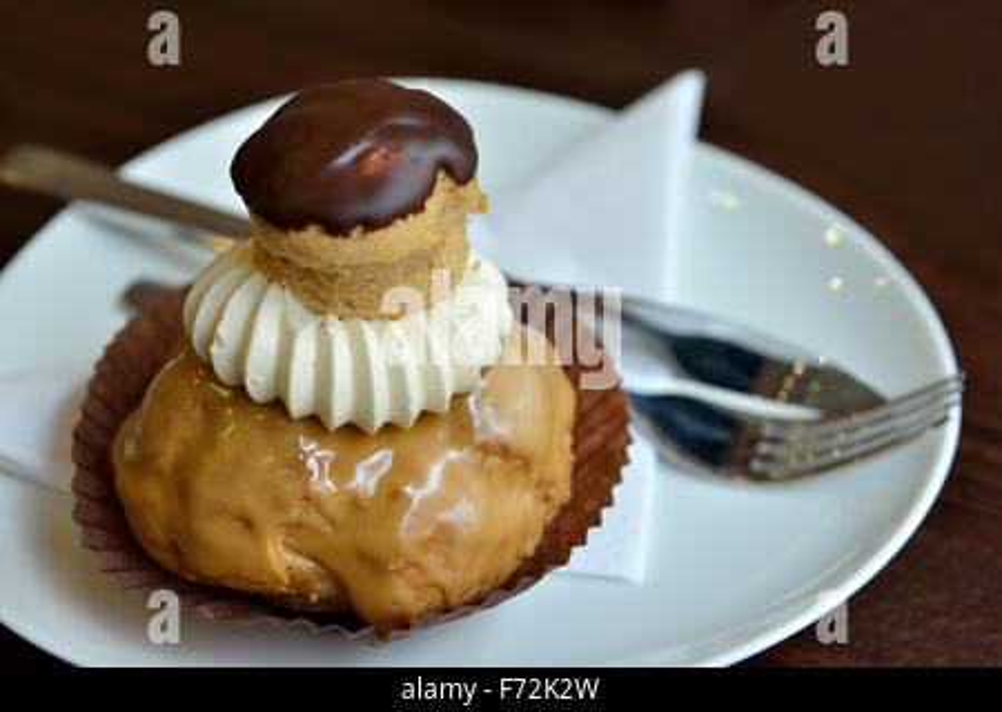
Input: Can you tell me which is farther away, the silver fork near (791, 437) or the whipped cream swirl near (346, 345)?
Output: The silver fork
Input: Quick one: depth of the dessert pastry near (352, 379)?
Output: 298 mm
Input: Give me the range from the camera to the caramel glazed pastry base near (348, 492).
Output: 300 mm
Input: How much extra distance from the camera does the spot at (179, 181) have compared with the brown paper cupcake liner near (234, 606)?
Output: 109 mm
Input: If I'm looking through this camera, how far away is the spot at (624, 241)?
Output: 399 mm
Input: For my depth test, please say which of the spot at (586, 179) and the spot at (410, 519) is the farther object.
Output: The spot at (586, 179)
